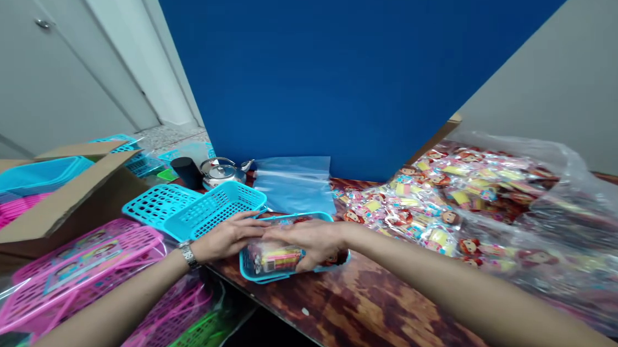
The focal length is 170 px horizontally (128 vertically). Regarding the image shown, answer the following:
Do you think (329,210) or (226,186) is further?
(329,210)

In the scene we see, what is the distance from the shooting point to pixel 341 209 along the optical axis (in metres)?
0.538

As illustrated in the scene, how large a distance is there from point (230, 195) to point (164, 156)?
1.288ft

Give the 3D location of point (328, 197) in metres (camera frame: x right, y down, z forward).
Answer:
(0.059, 0.102, 0.560)

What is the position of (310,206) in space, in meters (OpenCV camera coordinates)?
(0.003, 0.131, 0.521)

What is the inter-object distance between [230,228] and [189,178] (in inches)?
13.16

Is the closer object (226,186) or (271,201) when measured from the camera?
(226,186)

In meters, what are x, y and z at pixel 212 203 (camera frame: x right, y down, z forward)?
(-0.255, 0.107, 0.425)

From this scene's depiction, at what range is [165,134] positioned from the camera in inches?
66.90

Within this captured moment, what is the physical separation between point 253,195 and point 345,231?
284mm

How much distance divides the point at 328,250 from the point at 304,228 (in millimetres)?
50

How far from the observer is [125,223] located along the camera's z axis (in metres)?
0.392

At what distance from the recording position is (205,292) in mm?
382

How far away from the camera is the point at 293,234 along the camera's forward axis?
26.6 centimetres

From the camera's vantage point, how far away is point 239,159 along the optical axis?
530 mm

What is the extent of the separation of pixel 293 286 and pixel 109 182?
819 mm

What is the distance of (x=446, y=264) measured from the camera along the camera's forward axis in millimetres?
203

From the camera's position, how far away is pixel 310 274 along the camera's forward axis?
37.5cm

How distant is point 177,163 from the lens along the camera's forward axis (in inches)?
16.82

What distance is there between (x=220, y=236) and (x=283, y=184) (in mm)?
335
